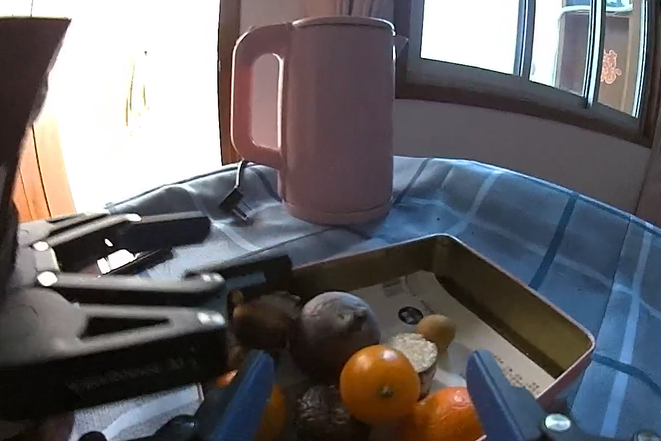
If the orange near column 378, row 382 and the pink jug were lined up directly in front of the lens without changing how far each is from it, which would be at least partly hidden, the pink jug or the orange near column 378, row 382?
The pink jug.
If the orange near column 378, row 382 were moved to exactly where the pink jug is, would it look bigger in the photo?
No.
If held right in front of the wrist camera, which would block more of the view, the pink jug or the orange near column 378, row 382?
The pink jug.
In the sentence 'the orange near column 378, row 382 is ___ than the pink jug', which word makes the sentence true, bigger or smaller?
Smaller.
